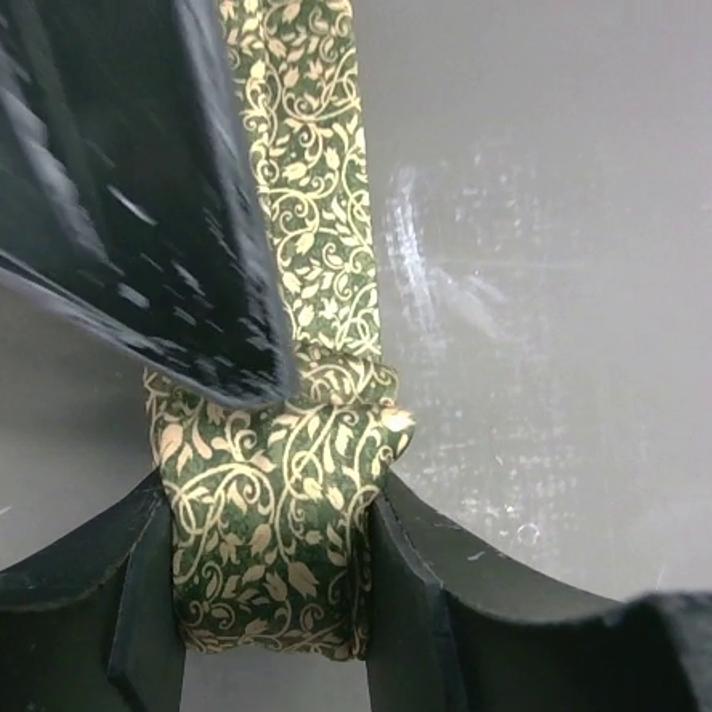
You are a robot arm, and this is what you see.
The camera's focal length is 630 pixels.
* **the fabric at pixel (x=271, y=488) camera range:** 11.2 cm.
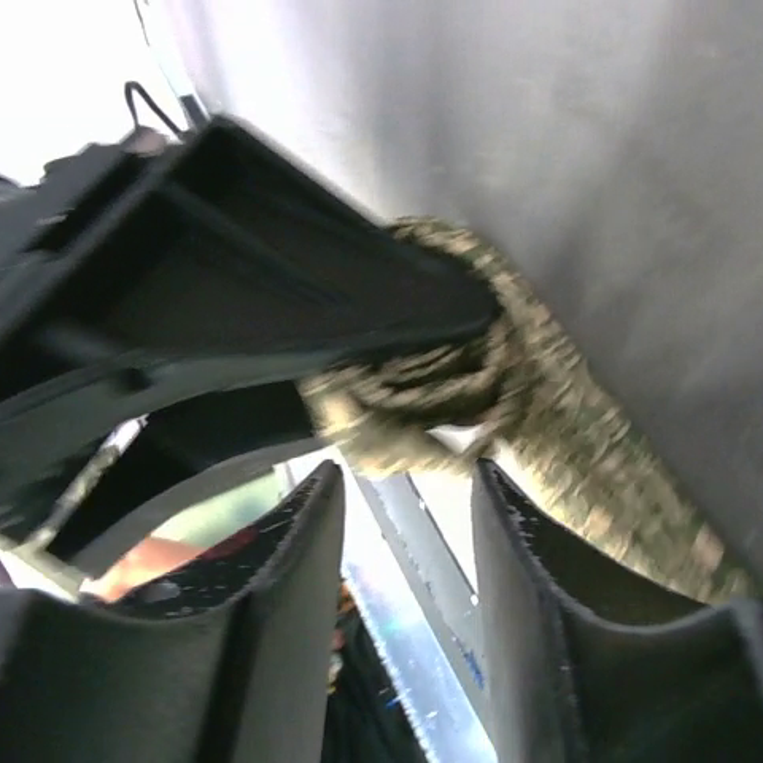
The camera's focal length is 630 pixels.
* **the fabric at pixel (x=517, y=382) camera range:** 14.2 cm.
